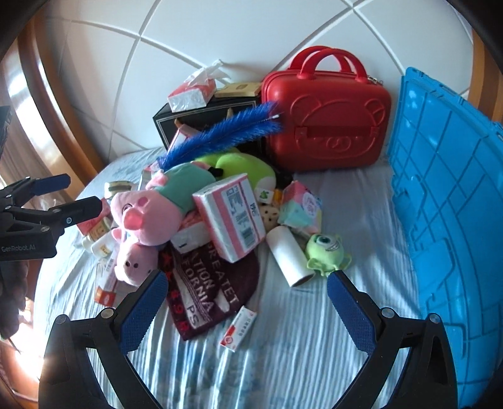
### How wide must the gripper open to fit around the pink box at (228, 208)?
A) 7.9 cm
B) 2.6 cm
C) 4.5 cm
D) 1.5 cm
A

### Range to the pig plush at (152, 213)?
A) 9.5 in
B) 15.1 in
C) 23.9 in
A

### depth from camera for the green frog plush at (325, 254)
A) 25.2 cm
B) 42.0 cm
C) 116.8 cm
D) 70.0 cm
A

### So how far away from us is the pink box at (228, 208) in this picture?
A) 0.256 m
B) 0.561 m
A

